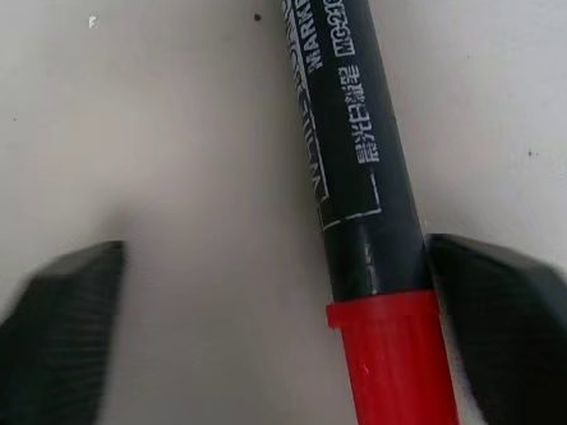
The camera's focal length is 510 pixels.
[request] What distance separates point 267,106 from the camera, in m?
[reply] 0.114 m
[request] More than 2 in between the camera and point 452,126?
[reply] Yes
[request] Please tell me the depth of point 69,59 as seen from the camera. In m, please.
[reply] 0.118 m
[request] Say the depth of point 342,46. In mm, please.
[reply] 97 mm
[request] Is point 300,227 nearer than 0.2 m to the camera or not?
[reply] Yes
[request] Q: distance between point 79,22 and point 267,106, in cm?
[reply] 5.3 cm
